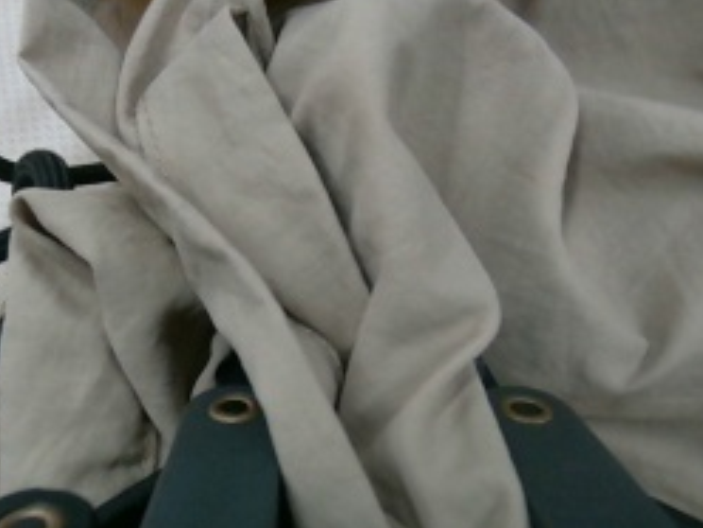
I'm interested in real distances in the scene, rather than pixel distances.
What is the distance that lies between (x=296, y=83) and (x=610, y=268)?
0.217 feet

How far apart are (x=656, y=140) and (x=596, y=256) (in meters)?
0.026

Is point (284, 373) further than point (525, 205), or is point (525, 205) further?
point (525, 205)

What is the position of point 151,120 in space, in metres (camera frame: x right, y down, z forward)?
(-0.030, -0.021, 0.090)

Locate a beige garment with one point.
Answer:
(574,185)

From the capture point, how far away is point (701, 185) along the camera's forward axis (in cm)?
12.4

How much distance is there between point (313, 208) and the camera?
0.289 ft

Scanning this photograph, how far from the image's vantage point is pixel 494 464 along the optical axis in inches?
2.70

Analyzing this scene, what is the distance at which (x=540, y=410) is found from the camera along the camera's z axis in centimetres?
7.9

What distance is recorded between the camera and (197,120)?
0.090 m

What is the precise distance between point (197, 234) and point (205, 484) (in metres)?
0.036

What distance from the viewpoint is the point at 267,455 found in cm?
6.9

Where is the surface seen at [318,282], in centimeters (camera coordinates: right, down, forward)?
(-0.5, 0.3, 8.6)

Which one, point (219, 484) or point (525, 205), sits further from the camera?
point (525, 205)

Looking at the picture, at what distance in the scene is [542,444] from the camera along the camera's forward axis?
7.2 cm

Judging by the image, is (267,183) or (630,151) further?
(630,151)

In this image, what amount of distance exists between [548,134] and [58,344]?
84 mm

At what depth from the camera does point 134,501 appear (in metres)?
0.067
